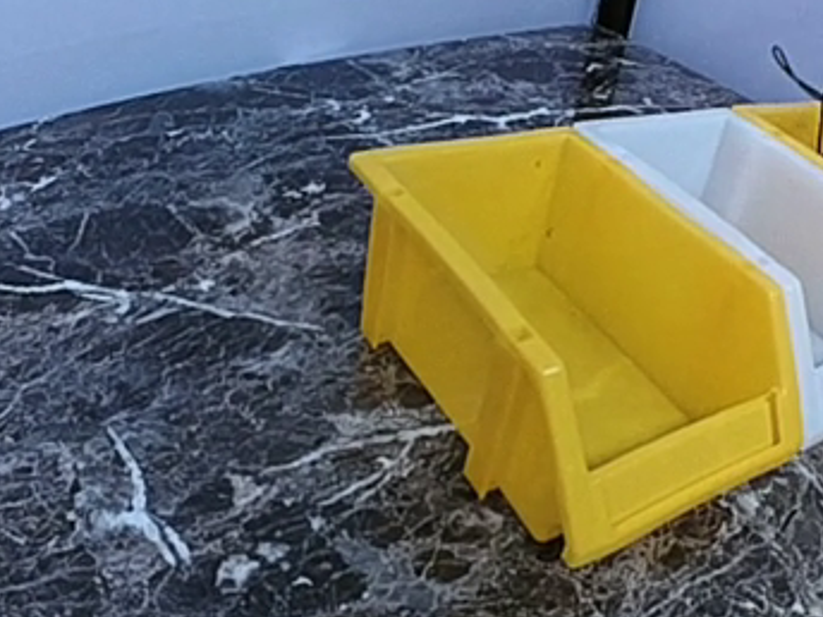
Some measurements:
depth from camera for the yellow bin near (604, 347)
Give it in centimeters. Just the number. -> 36.9
Check whether the width of the yellow bin near (604, 347) is under 5.6cm. Reply YES or NO. -> NO
